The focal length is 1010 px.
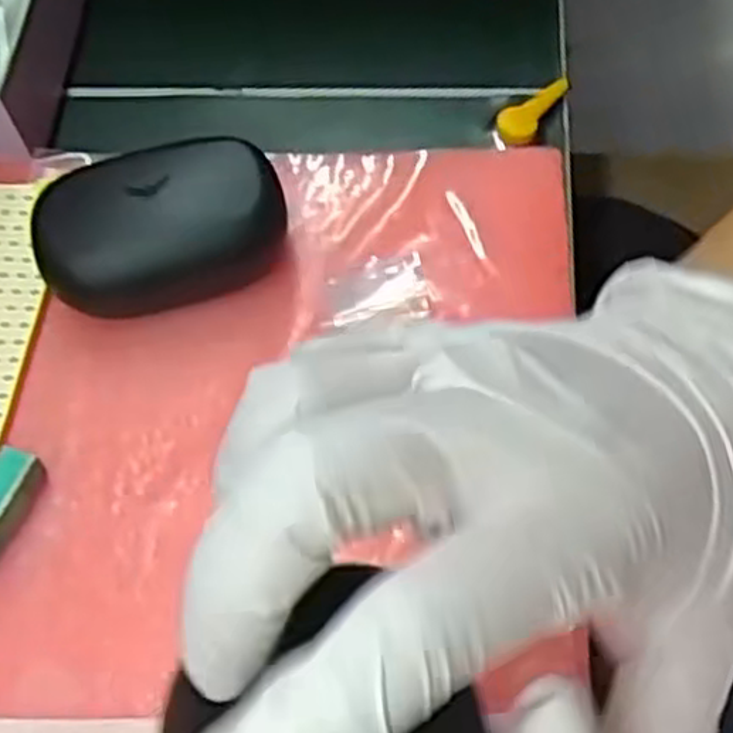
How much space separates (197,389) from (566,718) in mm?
216

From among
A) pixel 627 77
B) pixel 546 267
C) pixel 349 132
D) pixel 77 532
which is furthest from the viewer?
pixel 627 77

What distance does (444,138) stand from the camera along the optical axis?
43.1 cm

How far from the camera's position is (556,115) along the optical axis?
405mm

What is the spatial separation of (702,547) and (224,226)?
0.700ft

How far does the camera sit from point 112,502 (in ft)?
1.08

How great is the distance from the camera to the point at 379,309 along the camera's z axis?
352mm

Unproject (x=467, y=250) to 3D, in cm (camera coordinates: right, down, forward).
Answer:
(3.7, -4.2, 36.8)

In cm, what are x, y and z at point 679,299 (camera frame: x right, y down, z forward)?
(7.3, -1.5, 23.1)

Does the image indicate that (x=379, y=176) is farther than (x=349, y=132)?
No

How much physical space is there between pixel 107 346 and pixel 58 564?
0.256ft

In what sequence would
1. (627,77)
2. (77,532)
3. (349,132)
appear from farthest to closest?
(627,77) > (349,132) > (77,532)

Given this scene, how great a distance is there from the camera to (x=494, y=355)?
0.19m

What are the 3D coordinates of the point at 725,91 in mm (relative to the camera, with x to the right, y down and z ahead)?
(333, -256, 928)

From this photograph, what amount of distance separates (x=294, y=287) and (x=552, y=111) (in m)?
0.13

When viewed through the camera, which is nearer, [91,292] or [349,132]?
[91,292]

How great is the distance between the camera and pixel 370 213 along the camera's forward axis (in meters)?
0.38

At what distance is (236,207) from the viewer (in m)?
0.35

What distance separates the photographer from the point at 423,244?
1.213 feet

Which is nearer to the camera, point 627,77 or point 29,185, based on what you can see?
point 29,185

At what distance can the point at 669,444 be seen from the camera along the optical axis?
0.18 metres

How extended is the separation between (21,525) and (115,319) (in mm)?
78

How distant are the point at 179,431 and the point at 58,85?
0.18 meters
